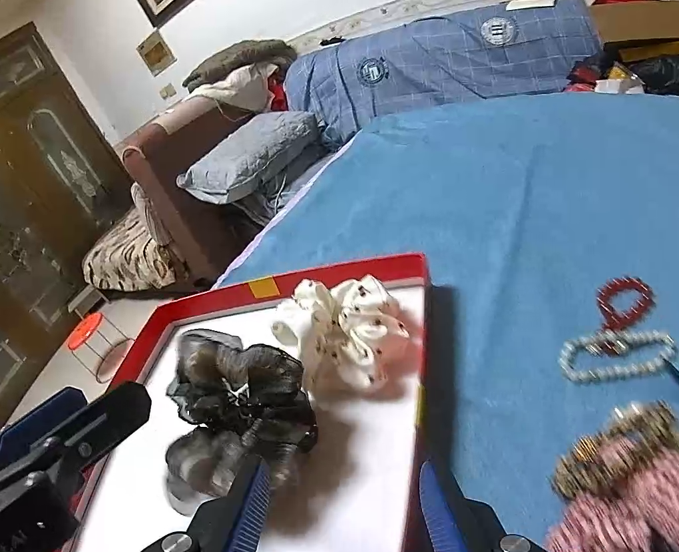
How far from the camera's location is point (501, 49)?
129.8 cm

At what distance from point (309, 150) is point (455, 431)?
177.1 centimetres

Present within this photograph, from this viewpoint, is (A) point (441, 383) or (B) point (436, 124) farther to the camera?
(B) point (436, 124)

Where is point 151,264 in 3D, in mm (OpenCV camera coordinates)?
(-1029, -98, 2099)

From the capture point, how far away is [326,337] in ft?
0.791

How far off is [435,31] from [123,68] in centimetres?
241.6

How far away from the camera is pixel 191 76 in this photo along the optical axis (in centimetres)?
181.5

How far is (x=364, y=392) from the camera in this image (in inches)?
9.56

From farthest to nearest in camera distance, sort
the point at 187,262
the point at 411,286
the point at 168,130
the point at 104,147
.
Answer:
1. the point at 104,147
2. the point at 187,262
3. the point at 168,130
4. the point at 411,286

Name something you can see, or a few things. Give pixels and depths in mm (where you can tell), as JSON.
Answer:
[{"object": "white pearl bracelet", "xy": [618, 355]}, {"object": "red bead bracelet", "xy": [624, 297]}, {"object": "shallow red-rimmed white tray", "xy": [413, 379]}, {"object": "blue terry bedspread", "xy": [618, 180], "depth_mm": 323}]

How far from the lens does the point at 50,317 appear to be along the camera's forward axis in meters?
2.784

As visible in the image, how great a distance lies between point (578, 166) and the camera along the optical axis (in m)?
0.363

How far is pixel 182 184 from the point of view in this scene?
5.491ft

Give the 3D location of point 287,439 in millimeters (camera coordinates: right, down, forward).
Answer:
(-27, 82, 195)

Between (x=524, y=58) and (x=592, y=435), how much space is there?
59.98 inches

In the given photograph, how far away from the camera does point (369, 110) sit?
5.580ft

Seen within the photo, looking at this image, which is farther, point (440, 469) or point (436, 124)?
point (436, 124)

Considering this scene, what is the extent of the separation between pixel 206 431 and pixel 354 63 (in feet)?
5.966
